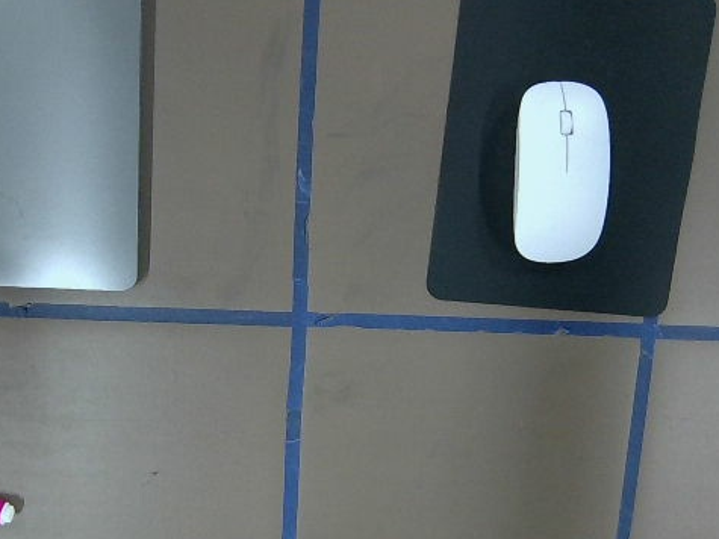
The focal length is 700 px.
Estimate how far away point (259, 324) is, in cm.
46.6
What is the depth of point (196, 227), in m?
0.455
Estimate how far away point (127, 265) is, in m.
0.451
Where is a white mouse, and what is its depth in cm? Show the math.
Pixel: (563, 124)
Edges: (558, 261), (566, 81)
Size in the image = √((566 − 558)² + (261 − 81)²) = 180 px
Real size ≈ 11.2 cm
Depth = focal length × real size / size in the image = 700 × 11.2 / 180 = 43.6 cm
